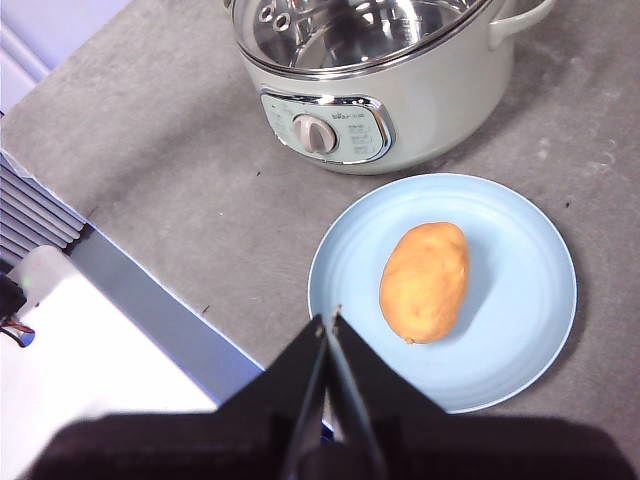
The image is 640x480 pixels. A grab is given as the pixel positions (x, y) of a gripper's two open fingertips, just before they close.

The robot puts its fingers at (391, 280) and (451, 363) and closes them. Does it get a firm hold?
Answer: No

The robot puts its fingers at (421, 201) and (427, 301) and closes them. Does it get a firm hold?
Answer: No

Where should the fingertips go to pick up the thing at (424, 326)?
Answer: [[371, 280], [484, 290]]

